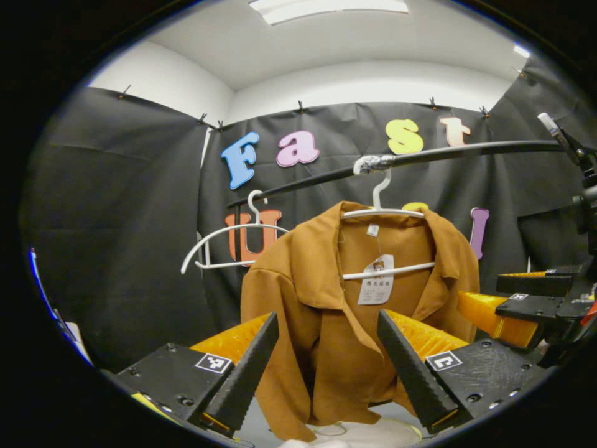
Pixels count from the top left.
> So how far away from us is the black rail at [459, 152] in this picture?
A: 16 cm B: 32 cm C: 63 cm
A
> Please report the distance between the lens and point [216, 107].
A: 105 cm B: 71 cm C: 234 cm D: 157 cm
D
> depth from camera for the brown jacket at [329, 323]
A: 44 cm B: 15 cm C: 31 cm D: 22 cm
D
